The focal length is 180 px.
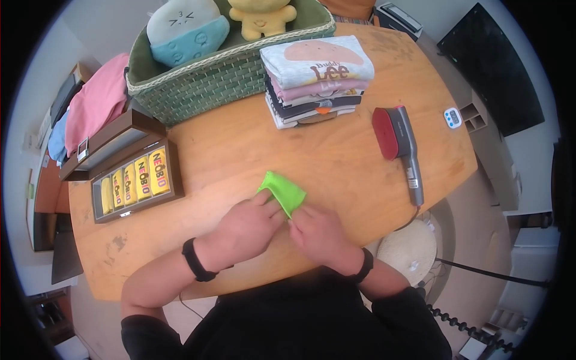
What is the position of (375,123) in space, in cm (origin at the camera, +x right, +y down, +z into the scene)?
(21.2, -14.4, 38.2)

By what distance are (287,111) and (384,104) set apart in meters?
0.30

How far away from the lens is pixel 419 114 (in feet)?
1.41

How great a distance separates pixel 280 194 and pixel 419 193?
1.100 ft

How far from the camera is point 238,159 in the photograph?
37.3 centimetres

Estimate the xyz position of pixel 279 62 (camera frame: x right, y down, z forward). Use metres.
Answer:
(-0.010, -0.175, 0.221)

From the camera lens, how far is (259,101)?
0.38 m

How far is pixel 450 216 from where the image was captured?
1236mm

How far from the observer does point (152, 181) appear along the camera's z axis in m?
0.30

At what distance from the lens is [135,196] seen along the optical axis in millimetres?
300

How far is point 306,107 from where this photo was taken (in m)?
0.32

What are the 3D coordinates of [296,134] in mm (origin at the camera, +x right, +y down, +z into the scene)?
(22, -106, 383)

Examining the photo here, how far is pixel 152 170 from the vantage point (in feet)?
1.00

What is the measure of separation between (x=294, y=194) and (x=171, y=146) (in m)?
0.27

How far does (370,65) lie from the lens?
0.816 feet
